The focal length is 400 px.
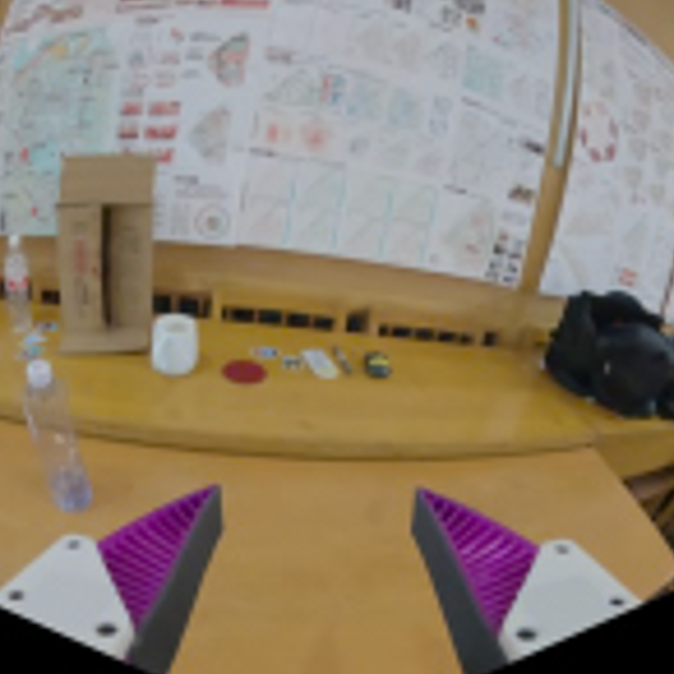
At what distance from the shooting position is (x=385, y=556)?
0.513m

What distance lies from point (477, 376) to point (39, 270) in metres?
1.228

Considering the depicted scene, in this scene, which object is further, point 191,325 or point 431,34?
point 431,34

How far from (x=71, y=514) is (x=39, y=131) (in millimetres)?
945

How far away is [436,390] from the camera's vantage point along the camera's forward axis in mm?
894

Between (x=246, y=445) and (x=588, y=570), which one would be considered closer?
(x=588, y=570)

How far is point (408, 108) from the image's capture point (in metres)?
0.889

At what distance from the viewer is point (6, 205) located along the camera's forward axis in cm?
78.9

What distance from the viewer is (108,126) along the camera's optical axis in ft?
2.567

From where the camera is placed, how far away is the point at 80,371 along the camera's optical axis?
2.222ft

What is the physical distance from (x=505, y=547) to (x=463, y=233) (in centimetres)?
106.1

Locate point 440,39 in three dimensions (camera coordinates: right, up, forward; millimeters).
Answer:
(282, 777, 813)

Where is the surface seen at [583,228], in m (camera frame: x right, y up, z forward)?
(0.816, 0.356, 1.111)

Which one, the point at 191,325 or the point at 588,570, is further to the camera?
the point at 191,325

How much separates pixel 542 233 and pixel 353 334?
0.666m

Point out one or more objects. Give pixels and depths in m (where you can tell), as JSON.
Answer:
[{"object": "brown cardboard box", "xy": [108, 251], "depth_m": 0.779}, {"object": "taller clear bottle", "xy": [16, 288]}, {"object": "white cup", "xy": [177, 343], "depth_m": 0.699}, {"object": "wooden table", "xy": [311, 542], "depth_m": 0.517}, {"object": "clear plastic bottle", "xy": [48, 440]}, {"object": "black bag", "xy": [630, 357], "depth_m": 0.839}]

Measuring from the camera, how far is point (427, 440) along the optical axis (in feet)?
2.341

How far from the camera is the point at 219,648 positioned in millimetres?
336
